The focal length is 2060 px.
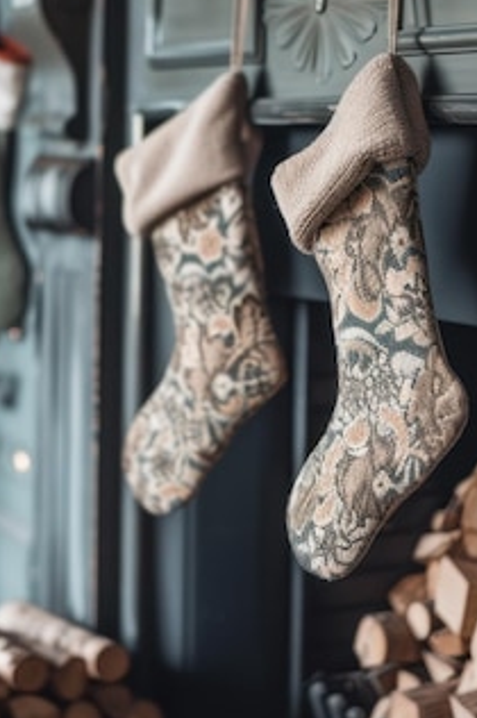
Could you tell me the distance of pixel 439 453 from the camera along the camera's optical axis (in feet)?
7.97

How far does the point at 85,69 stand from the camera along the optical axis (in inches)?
134

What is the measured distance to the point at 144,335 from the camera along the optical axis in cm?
333

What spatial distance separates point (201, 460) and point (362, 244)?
0.58 meters

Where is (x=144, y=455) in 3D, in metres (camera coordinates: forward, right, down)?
(3.11, -0.14, 0.15)

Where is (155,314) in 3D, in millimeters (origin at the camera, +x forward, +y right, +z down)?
(3325, -134, -72)

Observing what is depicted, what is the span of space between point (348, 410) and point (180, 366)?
20.1 inches

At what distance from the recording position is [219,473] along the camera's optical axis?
3.28 metres

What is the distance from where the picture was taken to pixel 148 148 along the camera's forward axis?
3.05 metres

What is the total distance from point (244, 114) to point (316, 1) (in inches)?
8.4

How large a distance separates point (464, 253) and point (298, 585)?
2.79 feet

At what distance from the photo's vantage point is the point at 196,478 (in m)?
3.03

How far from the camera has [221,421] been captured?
2.97 metres

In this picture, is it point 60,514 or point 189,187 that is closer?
point 189,187

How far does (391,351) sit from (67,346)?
109 cm

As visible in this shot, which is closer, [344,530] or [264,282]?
[344,530]

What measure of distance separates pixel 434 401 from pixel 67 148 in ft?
4.03

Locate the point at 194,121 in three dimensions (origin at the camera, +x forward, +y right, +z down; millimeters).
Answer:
(2957, -64, -342)

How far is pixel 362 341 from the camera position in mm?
2551

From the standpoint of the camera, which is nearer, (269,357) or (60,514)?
(269,357)

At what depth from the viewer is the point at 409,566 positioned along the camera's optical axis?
3.36 metres
